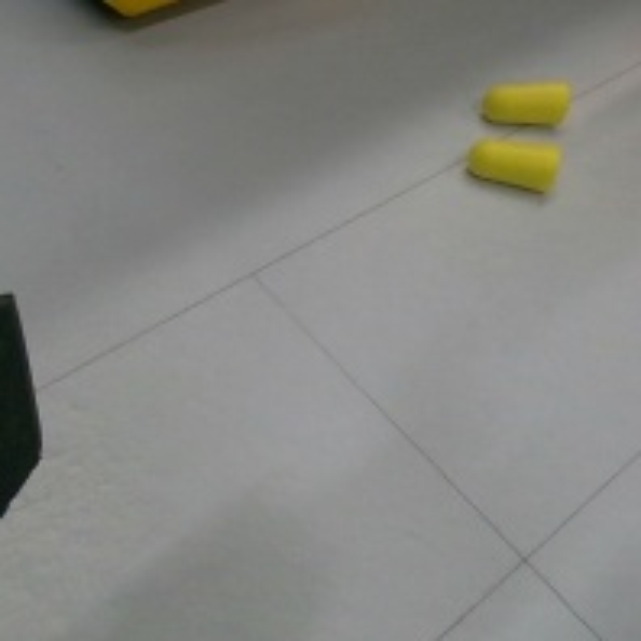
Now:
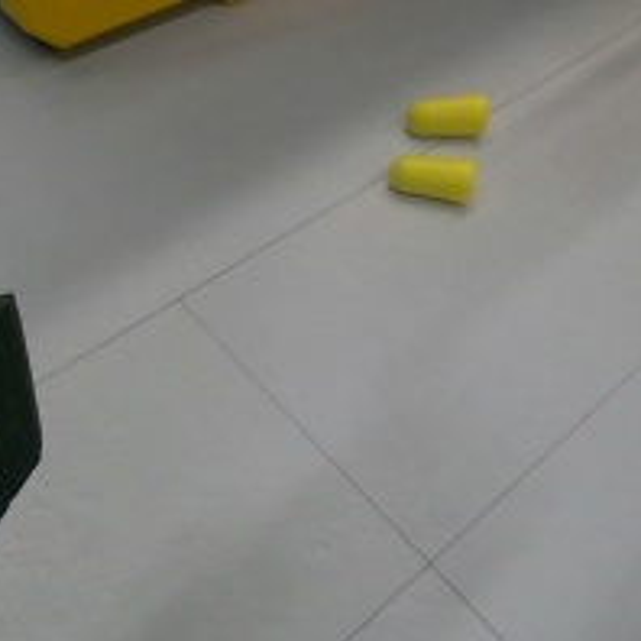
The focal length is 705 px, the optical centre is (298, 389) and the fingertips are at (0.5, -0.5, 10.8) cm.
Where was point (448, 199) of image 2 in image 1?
[528, 186]
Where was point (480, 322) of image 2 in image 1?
[565, 311]
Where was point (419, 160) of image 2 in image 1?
[501, 145]
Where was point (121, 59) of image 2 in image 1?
[189, 32]
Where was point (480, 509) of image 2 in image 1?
[573, 503]
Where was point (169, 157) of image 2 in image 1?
[240, 131]
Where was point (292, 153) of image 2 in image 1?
[367, 134]
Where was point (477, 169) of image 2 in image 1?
[561, 158]
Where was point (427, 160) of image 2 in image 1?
[510, 146]
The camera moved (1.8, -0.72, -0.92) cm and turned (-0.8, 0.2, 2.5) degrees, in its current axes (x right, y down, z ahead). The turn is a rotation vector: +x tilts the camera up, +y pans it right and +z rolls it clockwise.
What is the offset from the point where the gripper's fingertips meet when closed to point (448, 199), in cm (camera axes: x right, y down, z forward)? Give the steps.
Match in image 1: (528, 186)
Lens distortion: small
With the camera's turn undone = (528, 186) rotated by (0.8, -0.2, -2.5) degrees = (517, 166)
Parallax in x = 517 - 448 = 69 px
Pixels from centre = 517 - 298 = 219 px
Depth = (focal length * move right - pixels from centre * move ahead) / parallax = (705 * 1.8 - 219 * (-0.92)) / 69 = (1269 - (-201.48)) / 69 = 1470.48 / 69 = 21.3 cm
Right of the camera = (x - centre x) * depth / focal length = (448 - 298) * 21.3 / 705 = 4.5 cm
Down from the camera = (y - centre y) * depth / focal length = (199 - 389) * 21.3 / 705 = -5.7 cm
Offset = (right, down, depth) - fingertips = (4.5, -5.7, 21.3) - (0.5, -0.5, 10.8) = (4.0, -5.2, 10.5) cm
If I closed now, would that point be between the fingertips? no
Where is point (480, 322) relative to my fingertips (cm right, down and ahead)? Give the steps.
Match in image 1: (565, 311)
Lens distortion: small
With the camera's turn undone = (565, 311) rotated by (0.8, -0.2, -2.5) degrees = (559, 290)
Parallax in x = 559 - 480 = 79 px
Pixels from centre = 559 - 298 = 261 px
Depth = (focal length * move right - pixels from centre * move ahead) / parallax = (705 * 1.8 - 261 * (-0.92)) / 79 = (1269 - (-240.12)) / 79 = 1509.12 / 79 = 19.1 cm
Right of the camera = (x - centre x) * depth / focal length = (480 - 298) * 19.1 / 705 = 4.9 cm
Down from the camera = (y - centre y) * depth / focal length = (322 - 389) * 19.1 / 705 = -1.8 cm
Offset = (right, down, depth) - fingertips = (4.9, -1.8, 19.1) - (0.5, -0.5, 10.8) = (4.4, -1.3, 8.3) cm
If I closed now, would that point be between the fingertips? no
